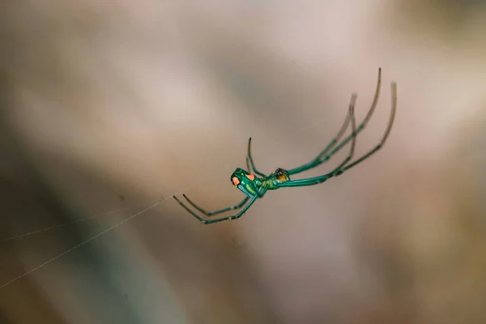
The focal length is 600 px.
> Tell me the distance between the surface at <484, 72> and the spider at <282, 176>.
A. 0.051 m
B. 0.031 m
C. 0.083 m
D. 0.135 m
B
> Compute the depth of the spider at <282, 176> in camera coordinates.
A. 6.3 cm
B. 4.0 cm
A
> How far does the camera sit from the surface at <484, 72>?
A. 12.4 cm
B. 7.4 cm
B
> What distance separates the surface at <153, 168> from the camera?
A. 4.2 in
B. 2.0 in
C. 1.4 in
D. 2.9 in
D
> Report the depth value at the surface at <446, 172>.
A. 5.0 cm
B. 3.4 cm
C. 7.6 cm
C
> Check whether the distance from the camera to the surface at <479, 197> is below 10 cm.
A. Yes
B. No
A
